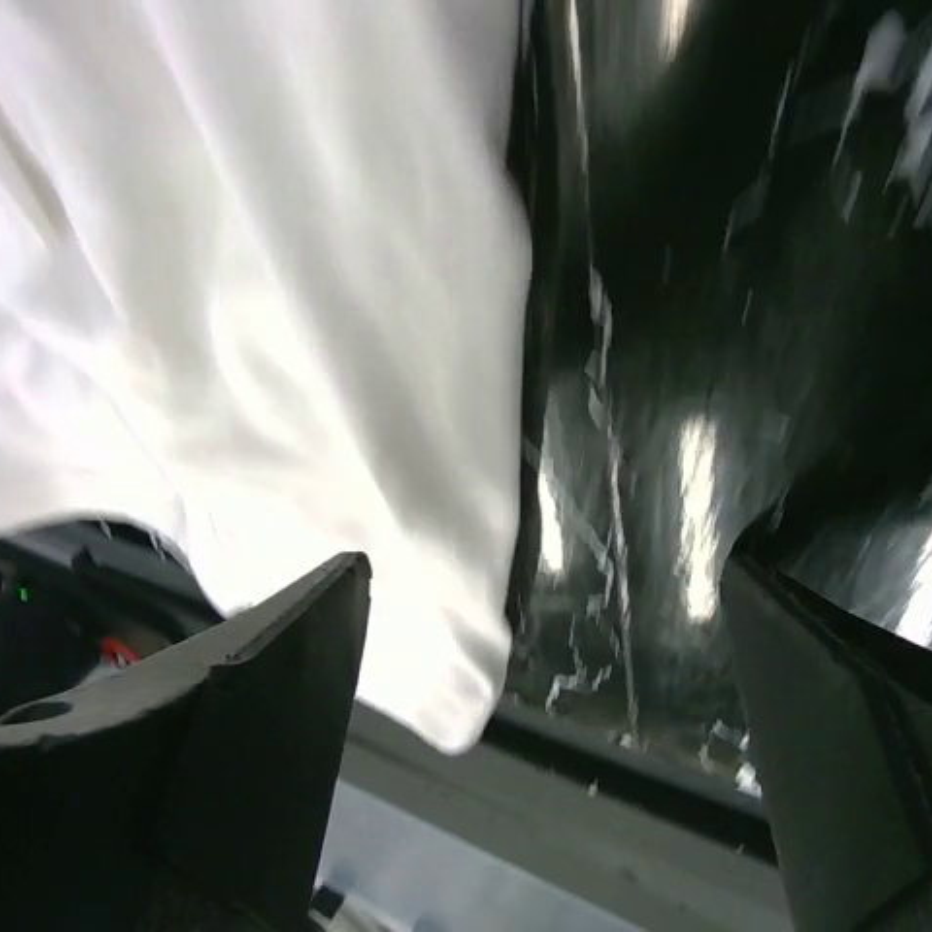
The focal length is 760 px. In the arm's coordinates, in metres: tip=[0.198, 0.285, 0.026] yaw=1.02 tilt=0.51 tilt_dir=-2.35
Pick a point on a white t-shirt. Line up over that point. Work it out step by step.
White t-shirt: at (218, 292)
Going straight down, the gripper lands at: (587, 511)
Gap right in the picture ≈ -0.079 m
Gap up in the picture ≈ 0.038 m
Picture right, in the arm's axes = (cos(yaw), sin(yaw)) = (cos(1.02), sin(1.02)) = (0.523, 0.852)
Picture up, in the arm's axes = (-sin(yaw), cos(yaw)) = (-0.852, 0.523)
Move = gap right × picture right + gap up × picture up = -0.079 × (0.523, 0.852) + 0.038 × (-0.852, 0.523) = (-0.074, -0.047) m
Goal = tip + move = (0.198, 0.285) + (-0.074, -0.047) = (0.124, 0.238) m
Distance to move = √((-0.074)² + (-0.047)²) = 0.088 m
Already lined up (within 0.02 m)? 0.088 ≥ 0.02, so no
